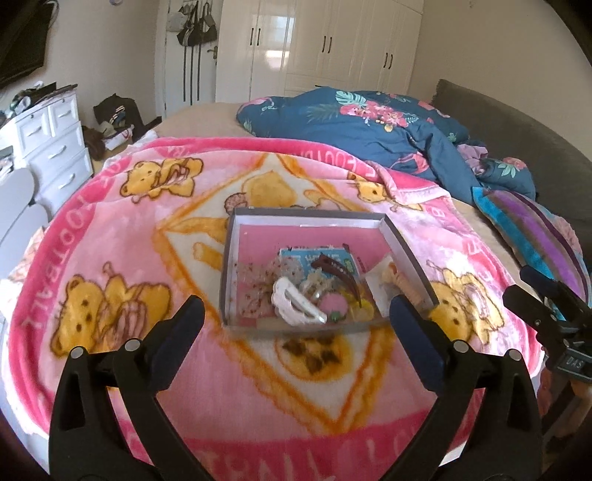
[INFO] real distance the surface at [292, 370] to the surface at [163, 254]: 25.8 cm.
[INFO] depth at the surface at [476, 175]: 70.1 cm.
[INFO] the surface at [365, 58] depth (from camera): 200.8 cm.
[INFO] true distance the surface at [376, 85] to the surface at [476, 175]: 225.6 cm.
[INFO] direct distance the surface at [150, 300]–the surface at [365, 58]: 298.2 cm.
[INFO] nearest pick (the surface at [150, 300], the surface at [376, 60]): The surface at [150, 300].
